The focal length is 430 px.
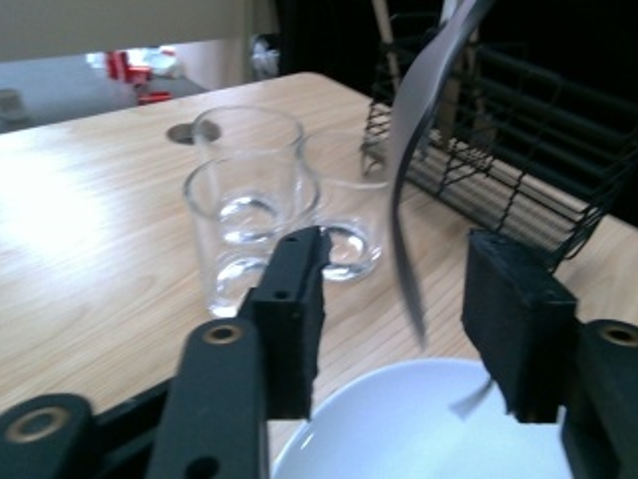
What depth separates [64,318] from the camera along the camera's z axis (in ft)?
0.882

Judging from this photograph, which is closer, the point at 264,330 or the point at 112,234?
the point at 264,330

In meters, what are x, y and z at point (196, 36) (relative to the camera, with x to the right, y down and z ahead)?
(-0.476, -0.793, 1.734)

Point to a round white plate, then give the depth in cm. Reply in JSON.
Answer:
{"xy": [413, 428], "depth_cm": 22.3}

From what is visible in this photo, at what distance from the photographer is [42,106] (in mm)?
1870

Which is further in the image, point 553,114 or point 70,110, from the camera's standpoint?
point 70,110

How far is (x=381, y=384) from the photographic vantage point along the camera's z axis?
22.6cm

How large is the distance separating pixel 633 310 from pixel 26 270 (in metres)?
0.436

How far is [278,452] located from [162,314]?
0.374 feet

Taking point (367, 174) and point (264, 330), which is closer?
point (264, 330)

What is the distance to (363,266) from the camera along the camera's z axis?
313mm

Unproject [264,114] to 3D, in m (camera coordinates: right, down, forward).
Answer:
(-0.040, -0.093, 0.329)

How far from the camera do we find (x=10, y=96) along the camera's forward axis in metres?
1.723

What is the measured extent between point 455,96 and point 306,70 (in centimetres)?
133.5

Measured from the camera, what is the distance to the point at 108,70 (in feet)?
7.233

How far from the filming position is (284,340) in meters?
0.076

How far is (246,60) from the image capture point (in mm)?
1939

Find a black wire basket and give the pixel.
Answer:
(533, 150)

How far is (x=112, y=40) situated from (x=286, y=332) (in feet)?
5.758
